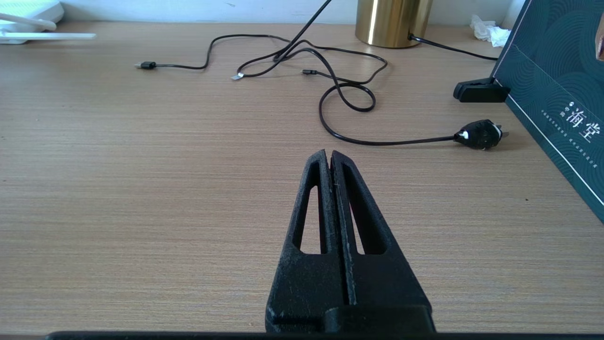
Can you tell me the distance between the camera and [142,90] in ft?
1.33

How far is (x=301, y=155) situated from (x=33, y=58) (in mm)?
473

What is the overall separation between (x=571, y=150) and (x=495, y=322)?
20.0 cm

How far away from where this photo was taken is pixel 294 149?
322mm

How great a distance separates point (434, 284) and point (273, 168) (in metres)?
0.17

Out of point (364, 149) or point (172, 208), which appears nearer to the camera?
point (172, 208)

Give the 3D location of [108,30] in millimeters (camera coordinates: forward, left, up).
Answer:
(548, 351, 254)

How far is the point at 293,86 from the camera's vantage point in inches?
16.27

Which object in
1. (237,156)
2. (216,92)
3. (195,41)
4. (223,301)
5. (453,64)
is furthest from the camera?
(195,41)

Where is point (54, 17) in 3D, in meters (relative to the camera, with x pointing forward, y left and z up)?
(0.547, 0.445, 0.277)

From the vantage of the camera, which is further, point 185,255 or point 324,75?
point 324,75

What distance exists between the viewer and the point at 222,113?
37.0cm

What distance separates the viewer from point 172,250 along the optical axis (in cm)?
23.9

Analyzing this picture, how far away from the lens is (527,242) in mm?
245

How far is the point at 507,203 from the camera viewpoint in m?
0.27

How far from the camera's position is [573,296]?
0.21 meters

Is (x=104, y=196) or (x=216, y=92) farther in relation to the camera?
(x=216, y=92)

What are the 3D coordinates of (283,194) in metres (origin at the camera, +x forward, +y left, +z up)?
(0.280, 0.018, -0.021)

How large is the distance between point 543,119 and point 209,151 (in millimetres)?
360

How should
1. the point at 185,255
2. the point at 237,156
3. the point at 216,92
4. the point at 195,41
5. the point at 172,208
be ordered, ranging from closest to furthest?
the point at 185,255 → the point at 172,208 → the point at 237,156 → the point at 216,92 → the point at 195,41

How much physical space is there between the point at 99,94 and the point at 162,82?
0.261ft

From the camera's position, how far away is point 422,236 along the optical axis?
24.8 cm

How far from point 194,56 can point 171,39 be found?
0.283 ft
